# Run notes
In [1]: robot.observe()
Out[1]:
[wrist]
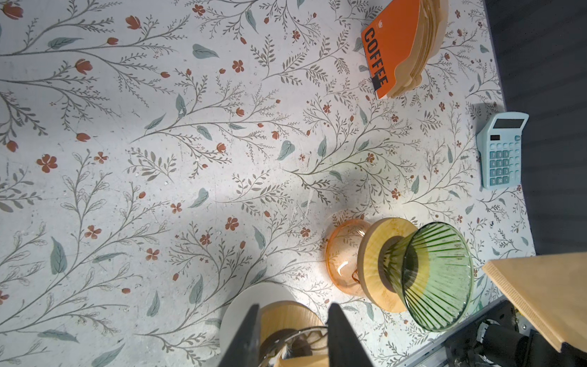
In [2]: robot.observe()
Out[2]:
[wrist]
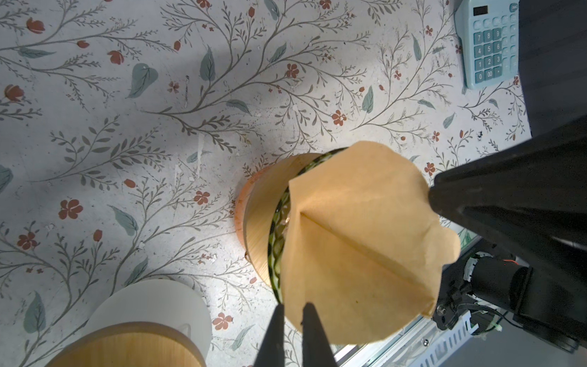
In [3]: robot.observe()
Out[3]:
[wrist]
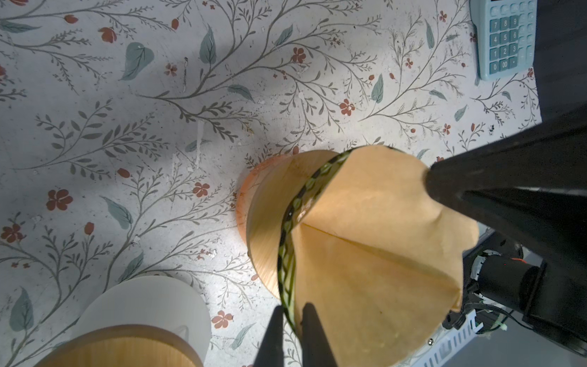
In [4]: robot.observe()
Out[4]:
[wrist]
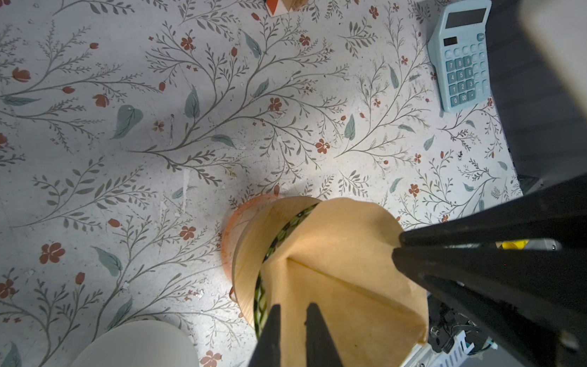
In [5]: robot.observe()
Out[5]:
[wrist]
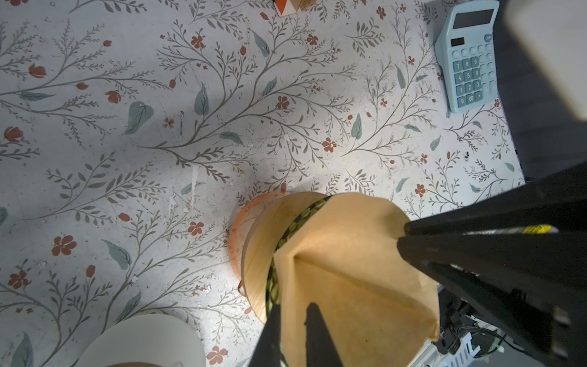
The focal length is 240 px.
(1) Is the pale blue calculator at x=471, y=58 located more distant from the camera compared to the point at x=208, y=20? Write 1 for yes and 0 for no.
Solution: 1
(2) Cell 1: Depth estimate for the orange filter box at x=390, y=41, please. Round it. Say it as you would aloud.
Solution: Thirty-six centimetres
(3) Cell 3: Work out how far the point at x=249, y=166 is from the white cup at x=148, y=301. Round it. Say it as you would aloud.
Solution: Thirteen centimetres
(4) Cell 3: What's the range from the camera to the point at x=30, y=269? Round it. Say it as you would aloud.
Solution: Eighteen centimetres
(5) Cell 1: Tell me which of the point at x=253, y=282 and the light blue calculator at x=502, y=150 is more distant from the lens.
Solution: The light blue calculator at x=502, y=150
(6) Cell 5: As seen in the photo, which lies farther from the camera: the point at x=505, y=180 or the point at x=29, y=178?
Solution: The point at x=505, y=180
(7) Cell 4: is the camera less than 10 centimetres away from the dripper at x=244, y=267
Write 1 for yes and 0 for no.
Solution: 0
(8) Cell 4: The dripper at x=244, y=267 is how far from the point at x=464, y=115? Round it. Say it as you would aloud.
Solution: Forty-four centimetres
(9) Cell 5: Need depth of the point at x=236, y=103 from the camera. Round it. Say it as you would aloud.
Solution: Twenty-six centimetres
